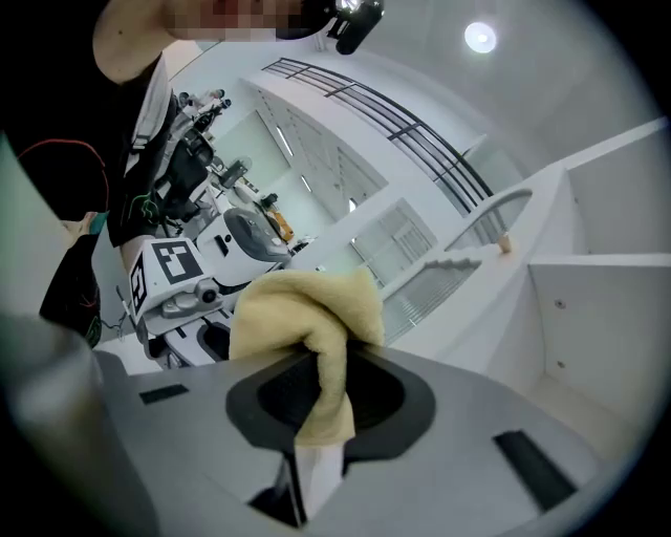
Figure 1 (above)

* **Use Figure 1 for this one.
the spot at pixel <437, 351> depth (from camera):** 4.8 inches
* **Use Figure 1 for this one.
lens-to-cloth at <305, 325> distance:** 3.2 inches
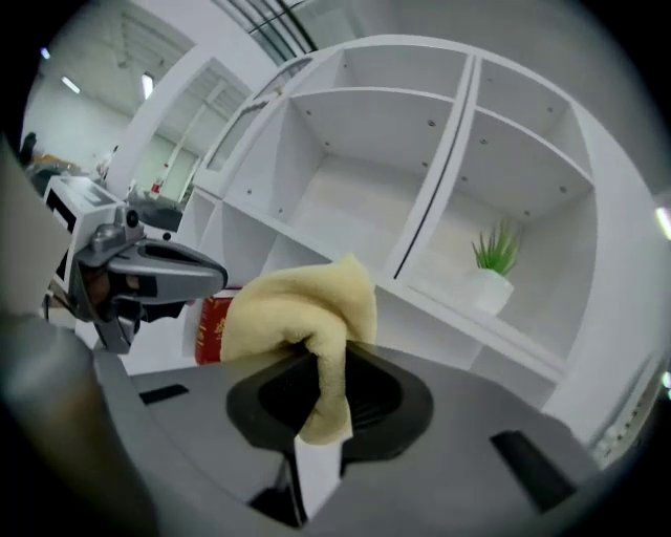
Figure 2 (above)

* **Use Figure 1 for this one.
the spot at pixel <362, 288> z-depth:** 3.4 inches
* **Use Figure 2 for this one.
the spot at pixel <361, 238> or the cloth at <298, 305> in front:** the cloth at <298, 305>
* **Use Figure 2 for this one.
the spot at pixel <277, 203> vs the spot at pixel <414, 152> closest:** the spot at pixel <414, 152>
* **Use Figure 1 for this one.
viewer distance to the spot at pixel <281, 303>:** 3.5 inches
